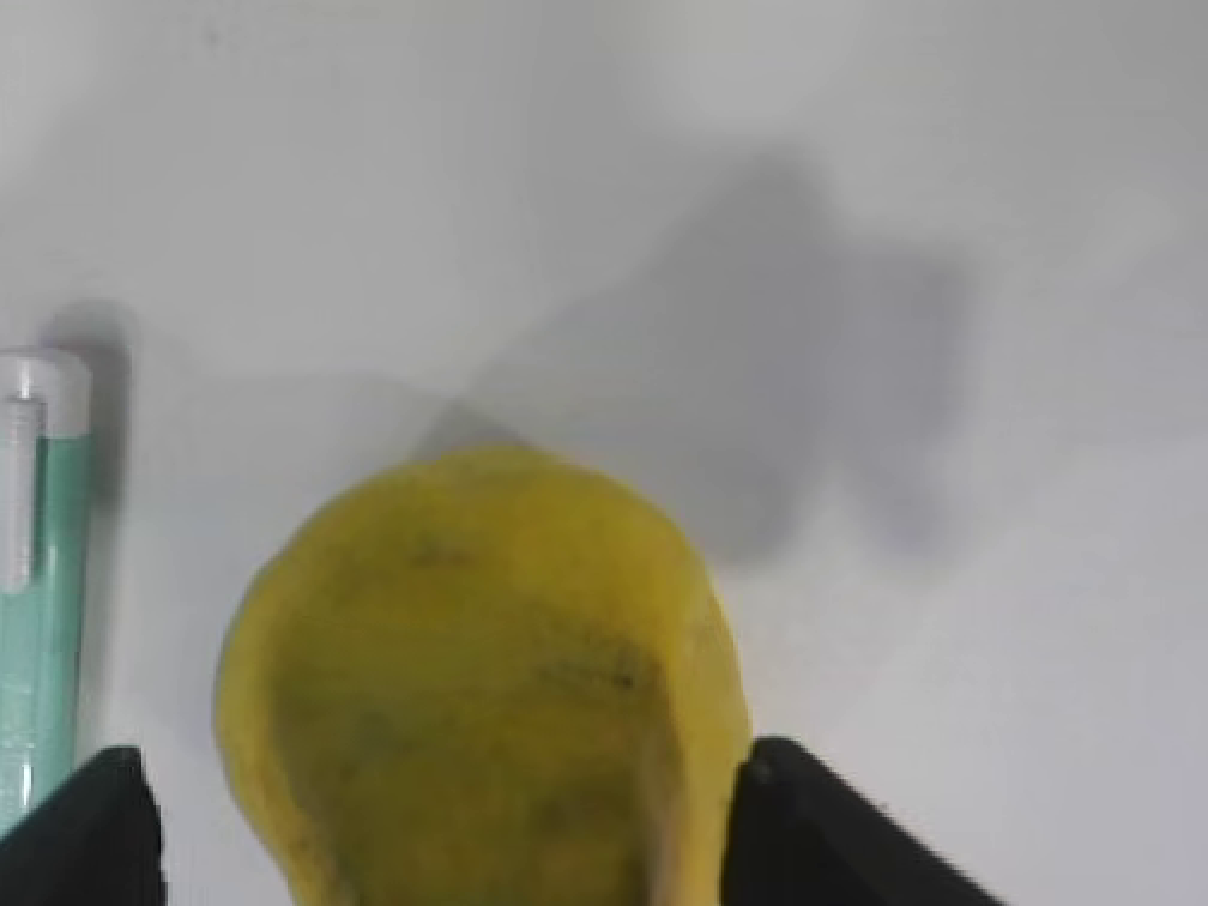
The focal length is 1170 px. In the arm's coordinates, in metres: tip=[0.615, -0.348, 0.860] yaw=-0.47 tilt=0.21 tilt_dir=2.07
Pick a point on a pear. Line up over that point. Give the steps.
Pear: at (490, 768)
Spot straight below the gripper: (433, 776)
Error right in the image ≈ 0.007 m
Error up in the image ≈ 0.006 m
Image right, in the arm's axes = (cos(yaw), sin(yaw)) = (cos(-0.47), sin(-0.47)) = (0.892, -0.453)
Image up, in the arm's axes = (-sin(yaw), cos(yaw)) = (0.453, 0.892)
Move = error right × image right + error up × image up = 0.007 × (0.892, -0.453) + 0.006 × (0.453, 0.892) = (0.009, 0.002) m
Target = tip + move = (0.615, -0.348) + (0.009, 0.002) = (0.624, -0.346) m
Distance to move = √(0.009² + 0.002²) = 0.009 m
Lined up already (within 0.02 m)? 0.009 < 0.02, so yes
